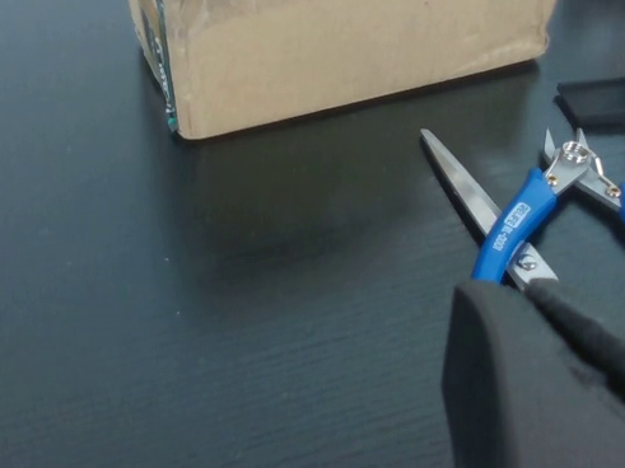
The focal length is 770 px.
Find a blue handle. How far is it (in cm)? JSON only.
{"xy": [531, 206], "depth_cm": 30.0}
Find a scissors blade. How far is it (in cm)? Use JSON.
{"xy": [471, 195], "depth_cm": 31.9}
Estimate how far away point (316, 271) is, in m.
0.298
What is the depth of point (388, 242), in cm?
30.8
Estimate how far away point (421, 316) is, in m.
0.280
